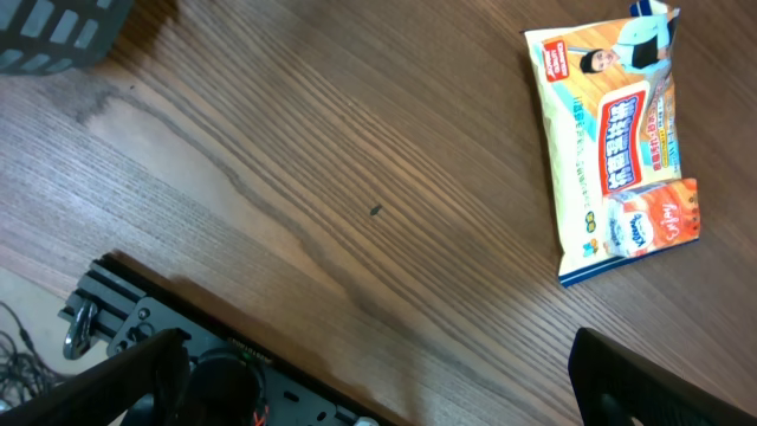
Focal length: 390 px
I'm aiming for the colourful snack packet at x=653, y=212: left or right from here?
Answer:
right
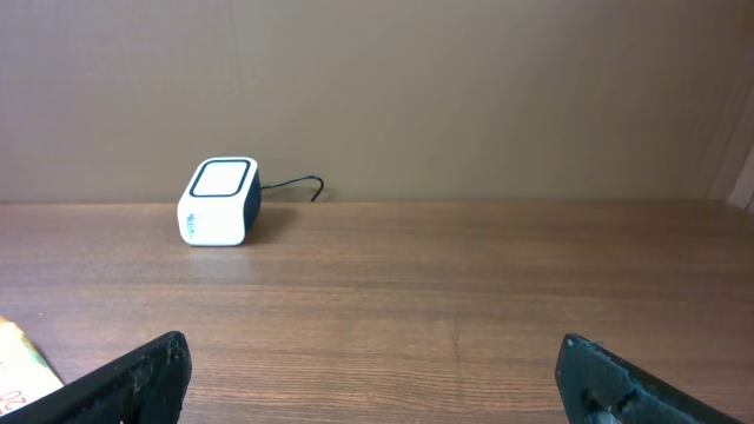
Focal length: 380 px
I'm aiming for the yellow packet at x=30, y=382: left or right from here?
Answer:
left
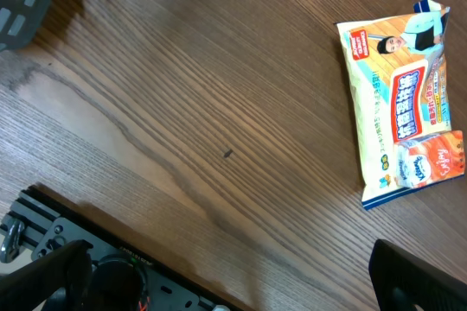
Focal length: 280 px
I'm aiming for the packet at x=392, y=46: left or right from here?
Answer:
right
